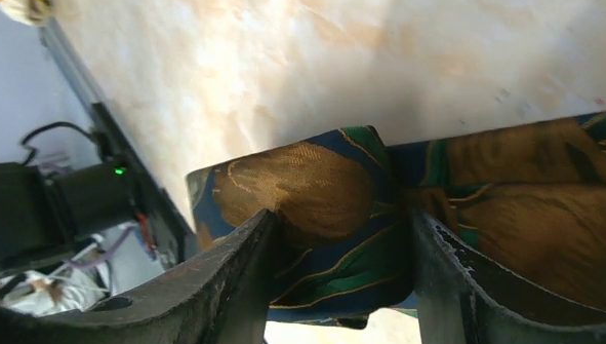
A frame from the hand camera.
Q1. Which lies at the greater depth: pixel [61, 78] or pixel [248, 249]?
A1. pixel [61, 78]

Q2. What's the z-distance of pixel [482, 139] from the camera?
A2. 12.0 cm

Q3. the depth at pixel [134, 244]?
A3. 58.9 cm

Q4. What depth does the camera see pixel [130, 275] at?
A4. 67.0 cm

